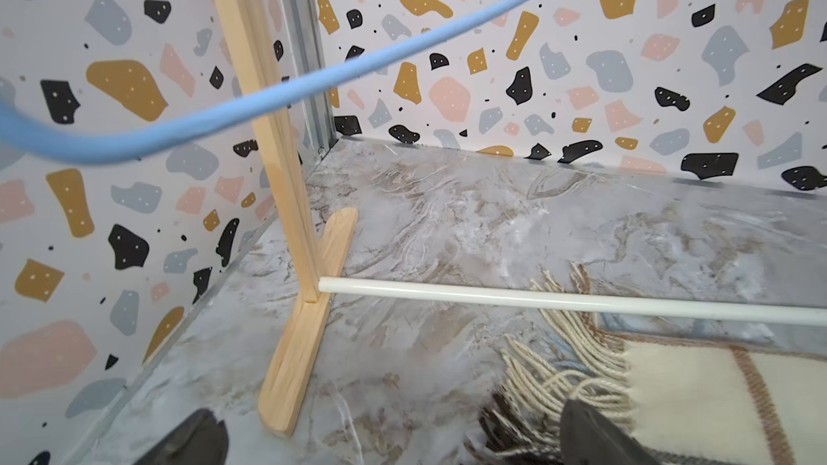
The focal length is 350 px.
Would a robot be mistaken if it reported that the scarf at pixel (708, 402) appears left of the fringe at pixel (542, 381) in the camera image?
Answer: Yes.
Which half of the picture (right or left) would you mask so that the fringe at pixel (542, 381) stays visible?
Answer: Left.
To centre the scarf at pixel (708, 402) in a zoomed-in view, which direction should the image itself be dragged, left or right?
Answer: Left.
